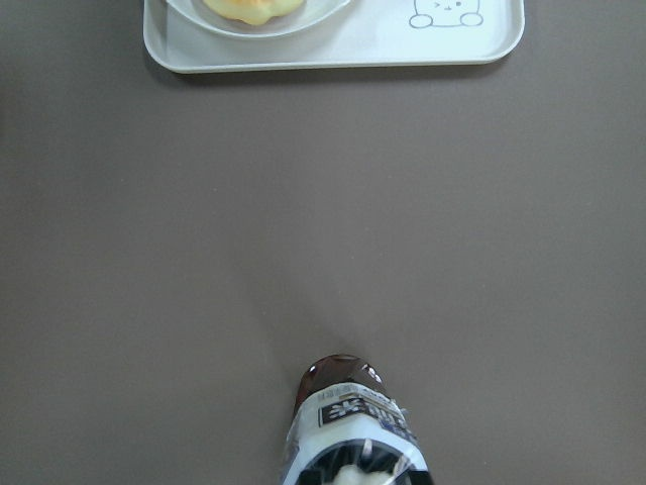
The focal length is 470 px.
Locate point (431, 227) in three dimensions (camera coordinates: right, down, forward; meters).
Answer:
(0.084, -0.010, 0.366)

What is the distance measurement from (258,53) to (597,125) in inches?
10.95

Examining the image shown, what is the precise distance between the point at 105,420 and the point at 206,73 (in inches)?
11.32

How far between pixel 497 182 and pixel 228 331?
0.241m

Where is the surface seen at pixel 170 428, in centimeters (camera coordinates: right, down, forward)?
(-11.8, 14.3, 35.6)

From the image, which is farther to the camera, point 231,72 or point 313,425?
point 231,72

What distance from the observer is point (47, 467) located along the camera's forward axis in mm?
356

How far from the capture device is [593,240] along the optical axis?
1.184ft

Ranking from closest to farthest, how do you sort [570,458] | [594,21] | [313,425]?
[313,425] → [570,458] → [594,21]

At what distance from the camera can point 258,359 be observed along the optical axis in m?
0.360

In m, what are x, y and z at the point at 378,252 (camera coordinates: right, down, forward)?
(0.042, 0.009, 0.366)

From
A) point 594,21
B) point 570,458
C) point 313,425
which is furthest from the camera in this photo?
point 594,21

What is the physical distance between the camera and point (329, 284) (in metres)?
0.364

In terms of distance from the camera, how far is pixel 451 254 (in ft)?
1.192

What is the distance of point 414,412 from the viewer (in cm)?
35.1

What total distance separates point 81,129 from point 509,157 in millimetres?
349

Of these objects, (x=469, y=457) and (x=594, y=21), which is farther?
(x=594, y=21)

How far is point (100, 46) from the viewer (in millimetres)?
393

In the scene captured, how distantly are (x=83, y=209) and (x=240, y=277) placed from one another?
0.141m

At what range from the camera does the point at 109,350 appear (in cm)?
36.4

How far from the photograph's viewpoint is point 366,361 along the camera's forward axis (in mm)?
355

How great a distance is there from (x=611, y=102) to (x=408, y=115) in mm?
162

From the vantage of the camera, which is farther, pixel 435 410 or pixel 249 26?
pixel 249 26
